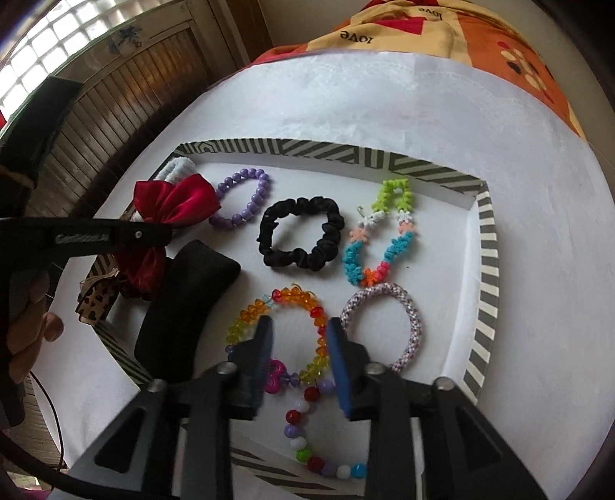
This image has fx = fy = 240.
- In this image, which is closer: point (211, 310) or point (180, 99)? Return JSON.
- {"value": "point (211, 310)"}
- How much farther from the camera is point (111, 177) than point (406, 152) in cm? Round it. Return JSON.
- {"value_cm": 17}
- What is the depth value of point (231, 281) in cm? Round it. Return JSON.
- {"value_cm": 17}
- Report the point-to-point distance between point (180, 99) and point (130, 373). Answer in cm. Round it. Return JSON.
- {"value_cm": 61}
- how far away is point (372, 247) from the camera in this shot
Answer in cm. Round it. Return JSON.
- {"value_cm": 16}
